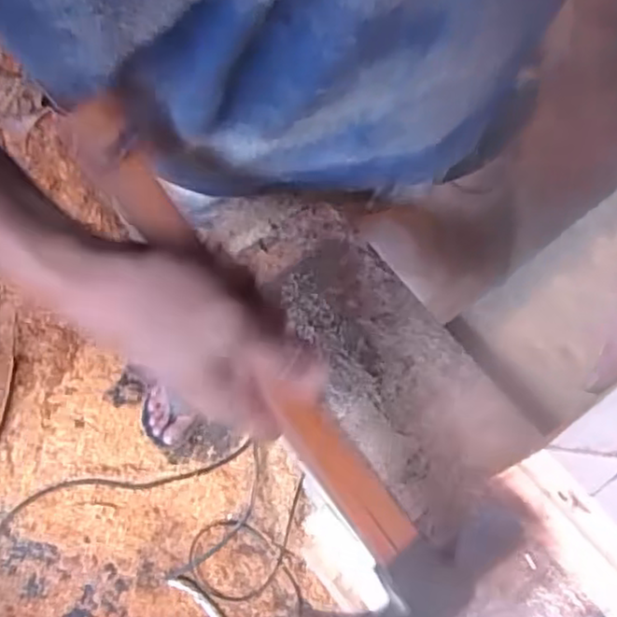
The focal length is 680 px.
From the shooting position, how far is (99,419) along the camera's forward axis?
1.228 m

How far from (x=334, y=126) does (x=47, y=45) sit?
141mm

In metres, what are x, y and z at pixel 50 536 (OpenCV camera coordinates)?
(-0.467, 0.412, 1.136)

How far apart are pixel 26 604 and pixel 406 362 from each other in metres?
0.984

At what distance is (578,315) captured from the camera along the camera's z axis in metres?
0.492

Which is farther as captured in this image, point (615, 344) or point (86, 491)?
point (86, 491)

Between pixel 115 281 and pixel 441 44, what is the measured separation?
6.59 inches

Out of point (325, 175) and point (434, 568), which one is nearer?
point (434, 568)

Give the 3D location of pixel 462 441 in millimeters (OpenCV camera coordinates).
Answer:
(91, 82, 414)

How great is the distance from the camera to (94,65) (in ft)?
1.006

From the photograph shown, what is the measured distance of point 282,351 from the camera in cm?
32.2

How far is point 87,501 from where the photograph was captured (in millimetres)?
1161

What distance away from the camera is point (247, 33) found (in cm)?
28.5

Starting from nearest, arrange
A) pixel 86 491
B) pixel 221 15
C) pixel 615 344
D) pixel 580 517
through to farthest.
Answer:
1. pixel 221 15
2. pixel 580 517
3. pixel 615 344
4. pixel 86 491

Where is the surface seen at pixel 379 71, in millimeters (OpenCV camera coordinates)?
(28, -99, 316)

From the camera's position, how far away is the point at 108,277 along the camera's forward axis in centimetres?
29.3

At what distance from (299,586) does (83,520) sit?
407 millimetres

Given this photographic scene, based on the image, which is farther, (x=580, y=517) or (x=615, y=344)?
(x=615, y=344)

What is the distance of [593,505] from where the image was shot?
322mm

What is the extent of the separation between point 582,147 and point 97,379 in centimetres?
118.0

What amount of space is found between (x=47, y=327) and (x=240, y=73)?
1106mm

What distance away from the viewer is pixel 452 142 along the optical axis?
42.9 cm

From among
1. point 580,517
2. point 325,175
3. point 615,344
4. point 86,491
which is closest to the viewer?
point 580,517
